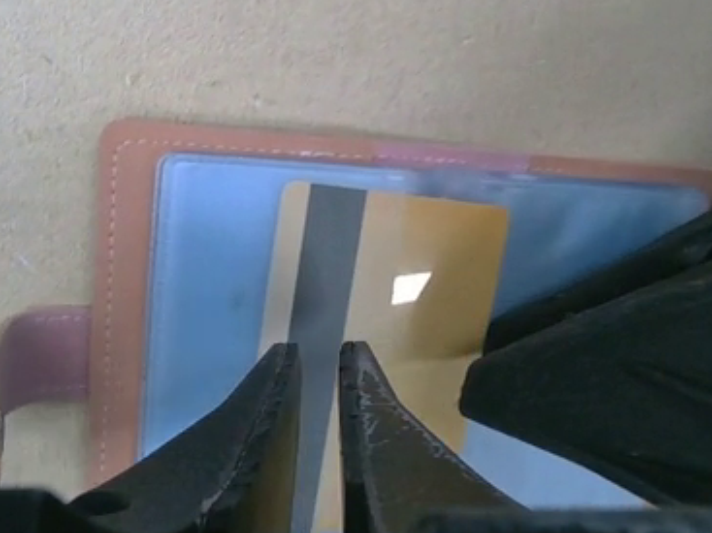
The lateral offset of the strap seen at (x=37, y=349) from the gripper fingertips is 6.2 cm left.
